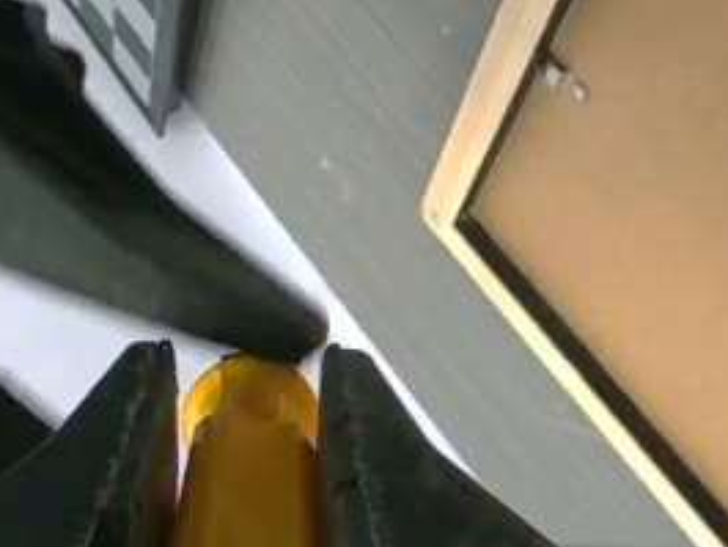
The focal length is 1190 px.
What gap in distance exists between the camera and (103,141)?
0.149 metres

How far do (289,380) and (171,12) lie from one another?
1.419 feet

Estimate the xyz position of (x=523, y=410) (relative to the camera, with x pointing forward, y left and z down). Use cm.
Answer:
(51.6, -6.6, 5.8)

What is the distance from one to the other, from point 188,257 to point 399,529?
2.48 inches

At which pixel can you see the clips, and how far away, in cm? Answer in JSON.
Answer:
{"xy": [567, 75], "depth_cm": 32.8}

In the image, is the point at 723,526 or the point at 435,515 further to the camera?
the point at 723,526

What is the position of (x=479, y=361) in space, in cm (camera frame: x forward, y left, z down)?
(52.3, -4.8, 3.8)

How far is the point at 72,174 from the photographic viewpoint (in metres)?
0.142

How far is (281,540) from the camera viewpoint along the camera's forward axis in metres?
0.086

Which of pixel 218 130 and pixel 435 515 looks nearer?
pixel 435 515

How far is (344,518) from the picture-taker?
9.1cm

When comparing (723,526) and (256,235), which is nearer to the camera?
(723,526)

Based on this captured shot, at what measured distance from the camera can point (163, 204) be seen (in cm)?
14.6

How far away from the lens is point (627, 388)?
405 millimetres

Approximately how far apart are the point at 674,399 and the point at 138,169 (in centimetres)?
27.2

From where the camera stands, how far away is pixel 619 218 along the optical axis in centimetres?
35.1

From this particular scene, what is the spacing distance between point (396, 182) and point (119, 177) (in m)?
0.348

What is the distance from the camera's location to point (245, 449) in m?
0.106
